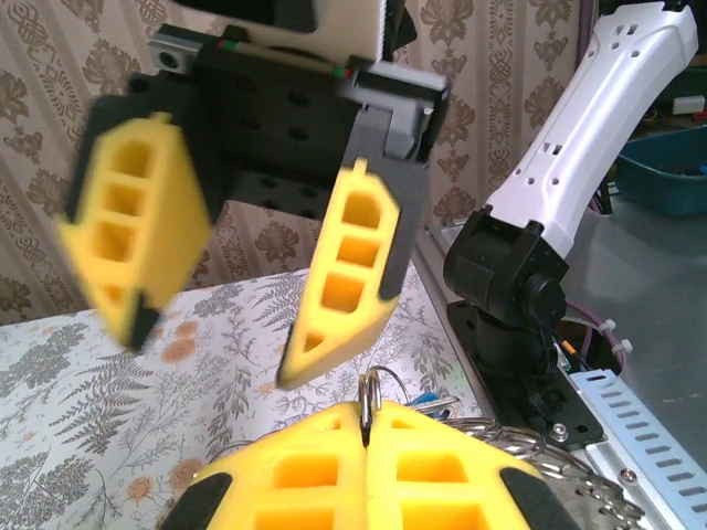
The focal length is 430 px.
By how much does the camera's distance to the spot at pixel (604, 434) exceed its distance to the spot at pixel (274, 446)? A rough figure will do.
Answer: around 26 cm
How far into the scene is the spot at pixel (541, 169), counting from the camera? A rough figure will do.
Answer: around 33 cm
how far past the spot at pixel (382, 123) is the spot at pixel (24, 108), depth-wise
A rough figure will do.
Answer: around 41 cm
The spot at pixel (516, 208) is how far from the camera? A rough figure will do.
Answer: around 33 cm
Next, the distance between the spot at pixel (382, 123) and the spot at pixel (516, 208). A rough figure will do.
Answer: around 23 cm
Checking: how far is the spot at pixel (344, 76) from my camera right now? A rough figure will do.
Answer: around 13 cm
